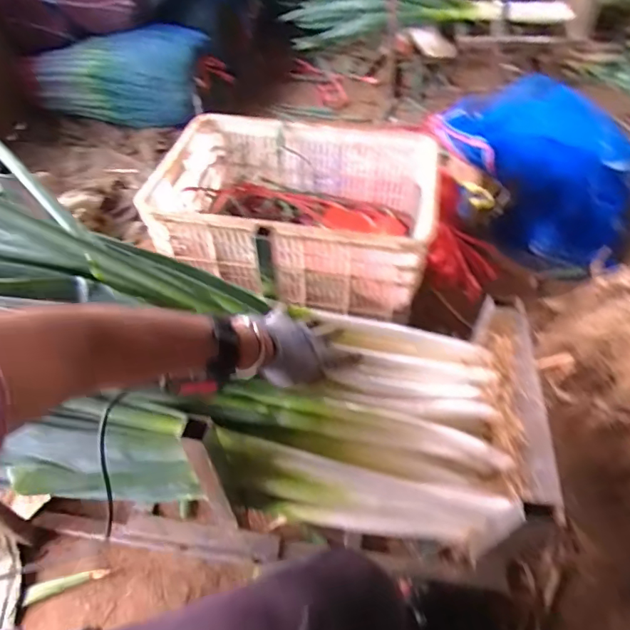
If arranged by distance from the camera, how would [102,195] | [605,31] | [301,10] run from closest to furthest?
[102,195], [605,31], [301,10]

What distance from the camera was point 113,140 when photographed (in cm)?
159.7

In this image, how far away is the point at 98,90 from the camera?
1602 mm

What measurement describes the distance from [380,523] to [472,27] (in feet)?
5.151

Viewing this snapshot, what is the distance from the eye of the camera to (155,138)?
1.528 meters

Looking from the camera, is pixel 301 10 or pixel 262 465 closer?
pixel 262 465

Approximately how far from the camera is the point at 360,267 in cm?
85.6

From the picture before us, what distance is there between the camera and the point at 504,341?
25.56 inches

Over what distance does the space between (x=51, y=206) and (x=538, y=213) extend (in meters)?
0.994

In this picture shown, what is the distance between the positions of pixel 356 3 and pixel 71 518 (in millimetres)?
1695

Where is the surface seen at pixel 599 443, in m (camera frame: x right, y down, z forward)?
(0.395, 0.178, 0.686)

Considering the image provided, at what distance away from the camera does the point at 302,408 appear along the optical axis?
1.873 feet

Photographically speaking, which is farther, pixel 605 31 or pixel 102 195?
pixel 605 31

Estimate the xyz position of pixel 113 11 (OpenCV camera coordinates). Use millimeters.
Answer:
(-588, -885, 1444)

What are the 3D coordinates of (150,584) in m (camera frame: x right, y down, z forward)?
(-0.249, 0.407, 0.746)

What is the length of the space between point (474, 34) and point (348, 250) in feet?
3.886

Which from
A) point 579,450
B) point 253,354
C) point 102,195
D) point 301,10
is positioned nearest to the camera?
point 253,354

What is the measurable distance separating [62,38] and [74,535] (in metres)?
1.527

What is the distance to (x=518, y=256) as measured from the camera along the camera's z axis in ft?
3.819

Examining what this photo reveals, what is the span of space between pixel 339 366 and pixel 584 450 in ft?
1.280

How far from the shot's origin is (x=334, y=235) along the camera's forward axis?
0.815 metres

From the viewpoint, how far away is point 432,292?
3.786 feet

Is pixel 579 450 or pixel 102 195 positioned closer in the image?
pixel 579 450
